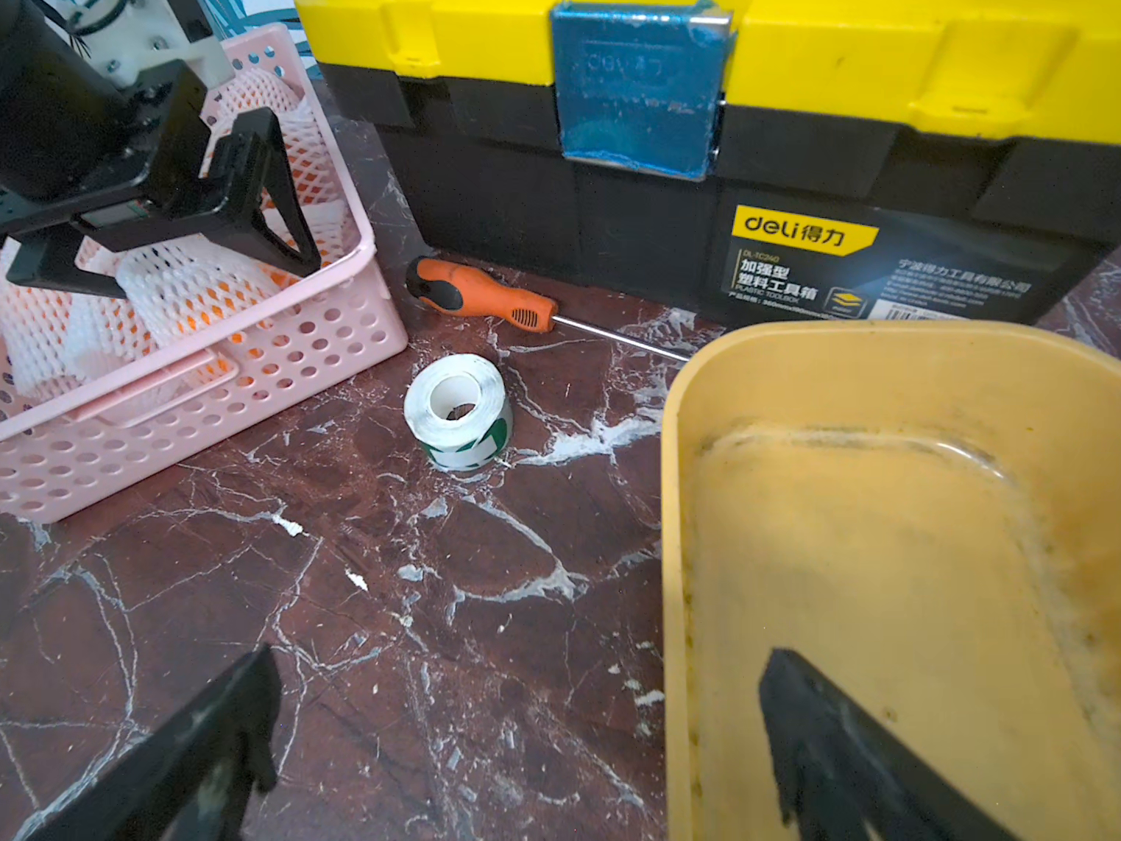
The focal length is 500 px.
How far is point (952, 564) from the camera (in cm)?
20.1
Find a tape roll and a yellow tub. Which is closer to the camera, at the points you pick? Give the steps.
Tape roll: at (461, 382), depth ≈ 26.7 cm
Yellow tub: at (951, 504), depth ≈ 21.2 cm
Compare the depths: 21.2 < 26.7
Closer: yellow tub
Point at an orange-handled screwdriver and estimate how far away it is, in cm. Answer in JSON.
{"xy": [450, 286], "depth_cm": 30.5}
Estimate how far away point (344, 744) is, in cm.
21.0
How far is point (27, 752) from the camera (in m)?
0.230
